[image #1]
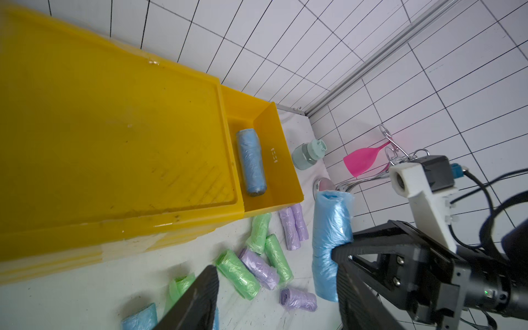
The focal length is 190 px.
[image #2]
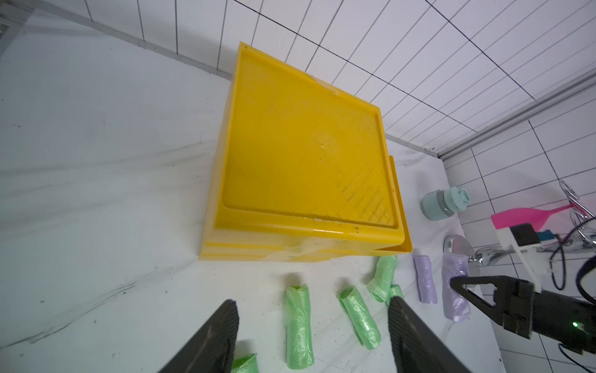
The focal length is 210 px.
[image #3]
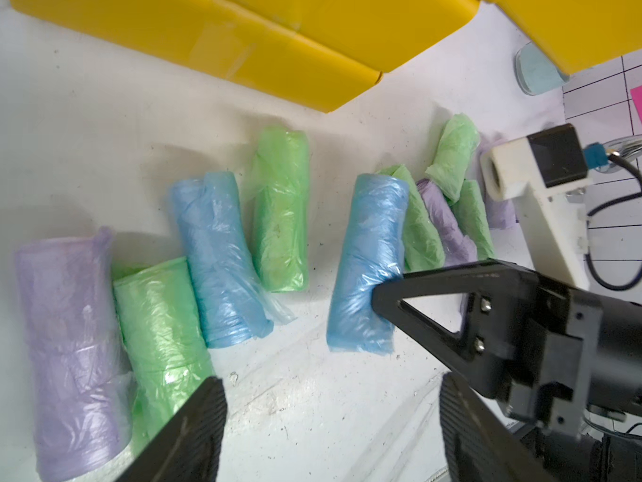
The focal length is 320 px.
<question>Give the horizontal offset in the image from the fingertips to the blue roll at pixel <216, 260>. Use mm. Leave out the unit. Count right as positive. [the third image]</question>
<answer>-64</answer>
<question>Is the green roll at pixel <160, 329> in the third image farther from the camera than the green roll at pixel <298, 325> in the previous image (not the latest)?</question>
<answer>no</answer>
